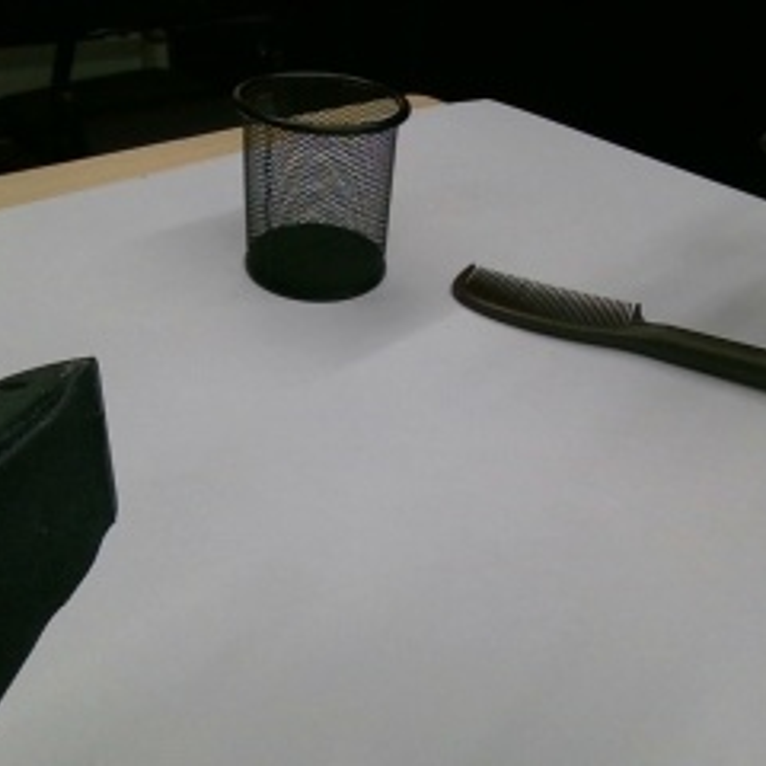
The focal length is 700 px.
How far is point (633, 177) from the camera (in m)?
0.592
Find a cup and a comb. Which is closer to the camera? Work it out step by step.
Cup: at (304, 142), depth ≈ 32.8 cm
Comb: at (582, 317), depth ≈ 38.8 cm
Depths: 32.8 < 38.8
Closer: cup
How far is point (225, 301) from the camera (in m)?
0.378
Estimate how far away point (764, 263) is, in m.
0.485
